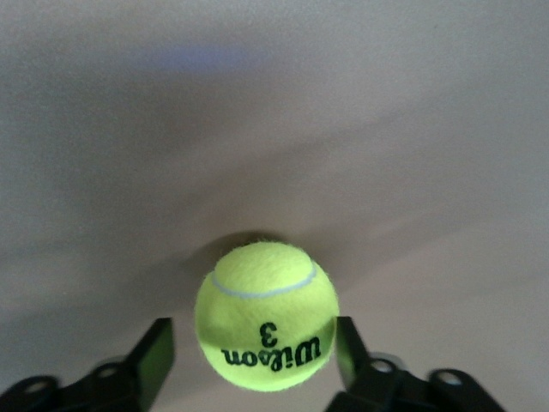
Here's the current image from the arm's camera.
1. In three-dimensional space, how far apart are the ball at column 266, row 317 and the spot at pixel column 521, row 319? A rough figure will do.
~23 centimeters.
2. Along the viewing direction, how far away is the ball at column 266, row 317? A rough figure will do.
~13 centimeters.
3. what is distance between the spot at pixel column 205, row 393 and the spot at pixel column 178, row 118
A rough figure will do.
~20 centimeters.
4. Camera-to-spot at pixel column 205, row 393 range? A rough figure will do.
~23 centimeters.
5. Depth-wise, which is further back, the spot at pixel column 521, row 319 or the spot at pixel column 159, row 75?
The spot at pixel column 521, row 319.
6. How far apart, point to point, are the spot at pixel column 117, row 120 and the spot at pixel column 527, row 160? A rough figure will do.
~20 centimeters.
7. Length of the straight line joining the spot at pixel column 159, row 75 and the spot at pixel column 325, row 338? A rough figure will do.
~13 centimeters.
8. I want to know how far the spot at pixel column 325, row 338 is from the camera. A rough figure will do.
~14 centimeters.
